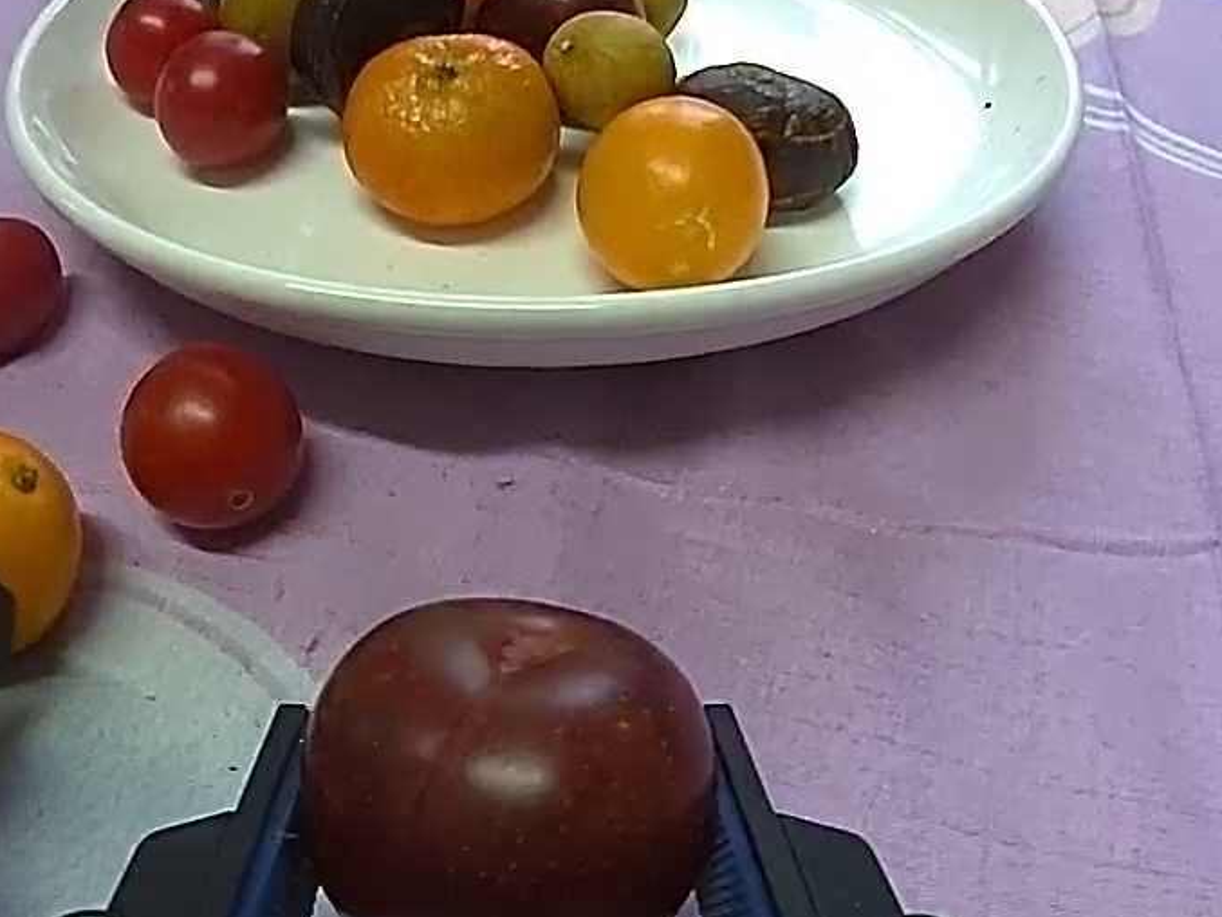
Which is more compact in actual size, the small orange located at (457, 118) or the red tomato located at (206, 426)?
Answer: The red tomato.
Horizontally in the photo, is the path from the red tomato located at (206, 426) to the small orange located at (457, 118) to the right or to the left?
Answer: Right.
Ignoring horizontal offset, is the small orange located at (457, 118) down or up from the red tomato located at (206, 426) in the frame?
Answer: Up.
